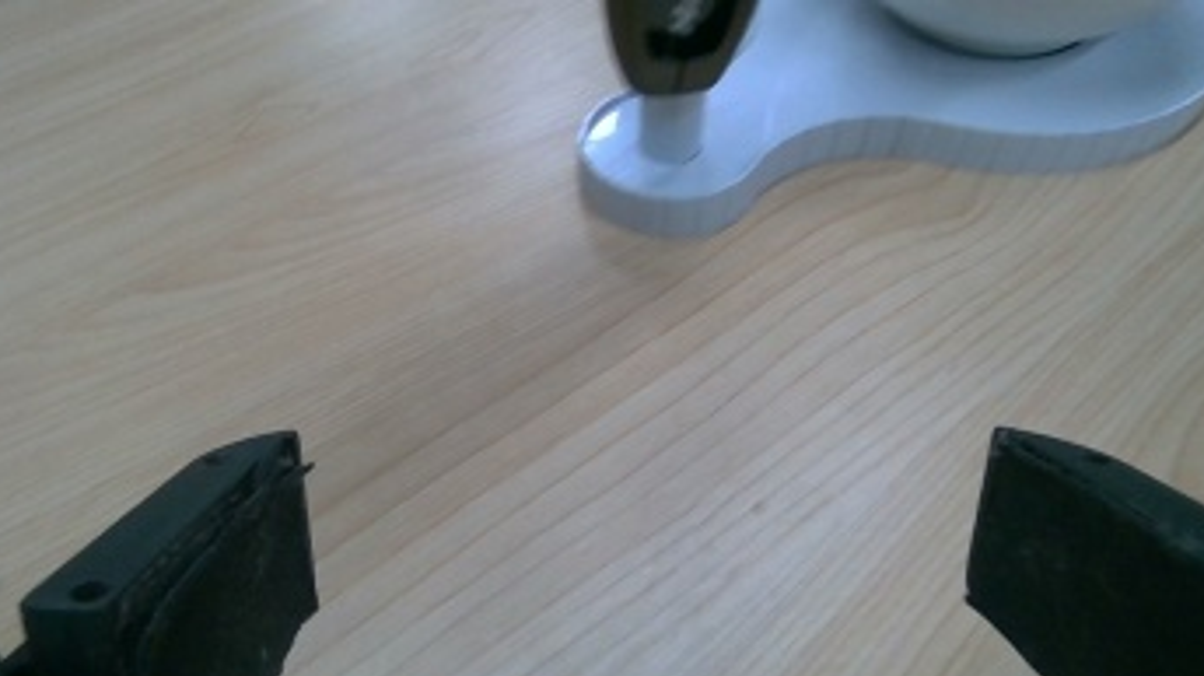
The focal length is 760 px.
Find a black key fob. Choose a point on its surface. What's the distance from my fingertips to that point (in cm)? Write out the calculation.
Where the fingertips would meet: at (621, 471), depth ~ 11.4 cm
Black key fob: at (677, 36), depth ~ 18.6 cm
Forward = object depth - fingertip depth = 18.6 - 11.4 = 7.2 cm
Right of the fingertips ~ 2.0 cm
Down from the fingertips ~ -10.2 cm
Distance = sqrt(forward**2 + right**2 + down**2) = sqrt(7.2**2 + 2.0**2 + (-10.2)**2) = 12.6 cm
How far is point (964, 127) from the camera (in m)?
0.241
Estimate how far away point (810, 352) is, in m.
0.210
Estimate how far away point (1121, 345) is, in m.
0.207
